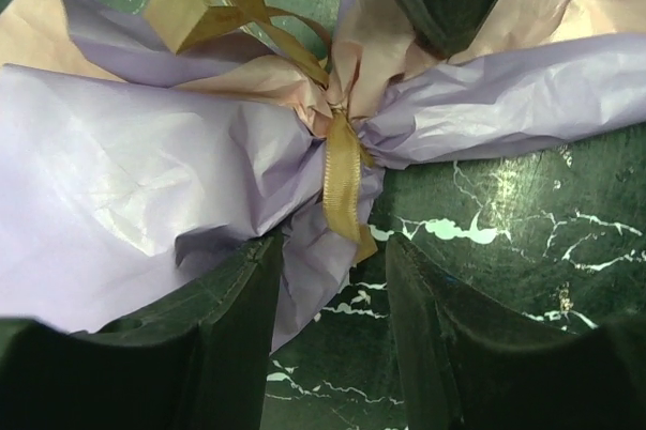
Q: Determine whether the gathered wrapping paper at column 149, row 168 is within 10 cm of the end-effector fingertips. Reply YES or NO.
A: YES
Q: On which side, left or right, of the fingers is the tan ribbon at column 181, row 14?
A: Left
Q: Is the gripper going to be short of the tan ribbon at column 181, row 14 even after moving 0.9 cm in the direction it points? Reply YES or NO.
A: YES
